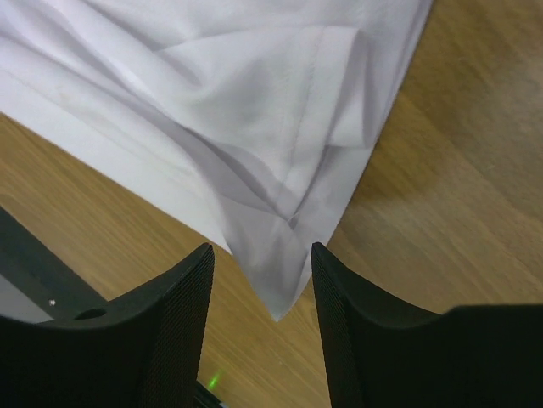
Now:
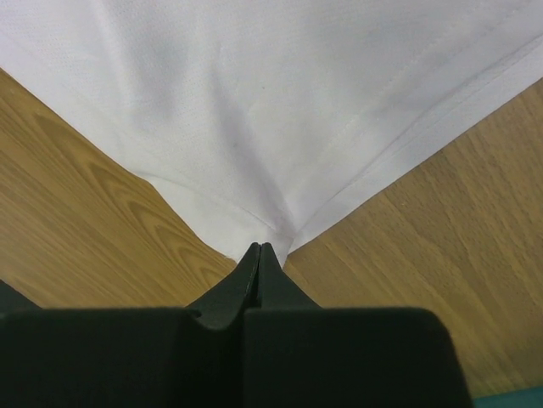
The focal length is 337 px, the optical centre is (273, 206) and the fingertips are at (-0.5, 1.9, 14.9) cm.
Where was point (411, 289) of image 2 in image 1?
[506, 281]
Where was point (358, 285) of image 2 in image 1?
[437, 276]
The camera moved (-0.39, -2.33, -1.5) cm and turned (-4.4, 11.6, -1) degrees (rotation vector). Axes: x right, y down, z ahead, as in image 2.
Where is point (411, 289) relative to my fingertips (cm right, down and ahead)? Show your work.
Match in image 1: (506, 281)
Lens distortion: small
Corrected for the turn = (506, 281) rotated by (4.4, -11.6, 1) degrees = (413, 251)
Shift in y = 251 - 289 = -38 px
Pixels from centre = 251 - 206 = 45 px
Depth = (focal length · move down - pixels from centre · move ahead) / shift = (337 · (-2.33) - 45 · (-1.5)) / (-38) = (-785.21 - (-67.5)) / (-38) = -717.71 / (-38) = 18.9 cm
Right of the camera = (x - centre x) · depth / focal length = (411 - 273) · 18.9 / 337 = 7.7 cm
Down from the camera = (y - centre y) · depth / focal length = (289 - 206) · 18.9 / 337 = 4.7 cm
From the fingertips = (right, down, depth) - fingertips = (7.7, 4.7, 18.9) - (-0.5, 1.9, 14.9) = (8.2, 2.8, 4.0) cm
Between the fingers? no
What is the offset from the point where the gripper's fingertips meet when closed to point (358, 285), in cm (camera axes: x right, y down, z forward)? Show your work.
Match in image 1: (437, 276)
Lens distortion: small
Corrected for the turn = (437, 276) rotated by (4.4, -11.6, 1) degrees = (357, 247)
Shift in y = 247 - 285 = -38 px
Pixels from centre = 247 - 206 = 41 px
Depth = (focal length · move down - pixels from centre · move ahead) / shift = (337 · (-2.33) - 41 · (-1.5)) / (-38) = (-785.21 - (-61.5)) / (-38) = -723.71 / (-38) = 19.0 cm
Right of the camera = (x - centre x) · depth / focal length = (358 - 273) · 19.0 / 337 = 4.8 cm
Down from the camera = (y - centre y) · depth / focal length = (285 - 206) · 19.0 / 337 = 4.5 cm
From the fingertips = (right, down, depth) - fingertips = (4.8, 4.5, 19.0) - (-0.5, 1.9, 14.9) = (5.3, 2.6, 4.1) cm
Between the fingers? no
